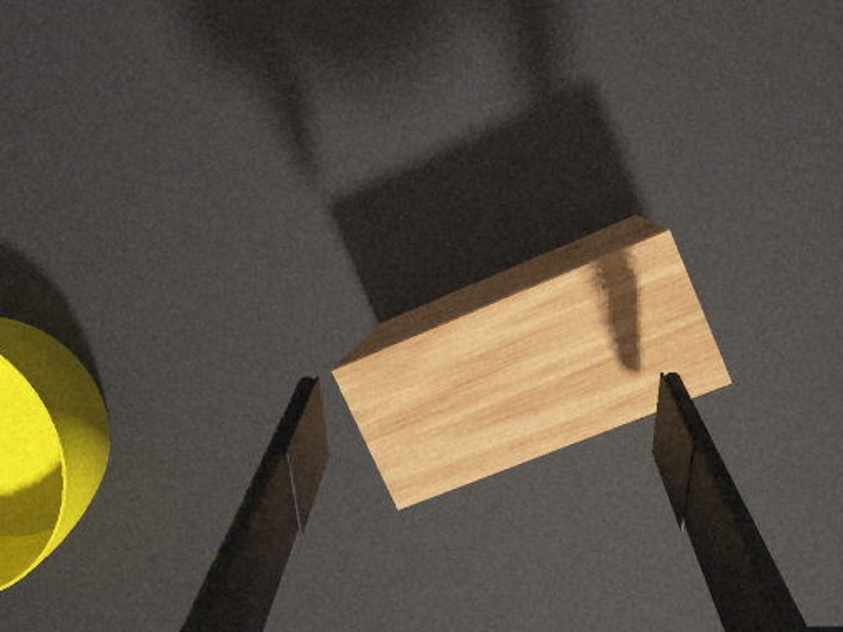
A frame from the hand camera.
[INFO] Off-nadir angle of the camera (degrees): 16
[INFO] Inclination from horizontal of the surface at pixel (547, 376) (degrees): 0
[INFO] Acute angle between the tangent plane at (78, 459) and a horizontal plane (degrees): 85
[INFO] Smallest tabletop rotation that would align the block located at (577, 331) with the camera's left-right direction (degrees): 25
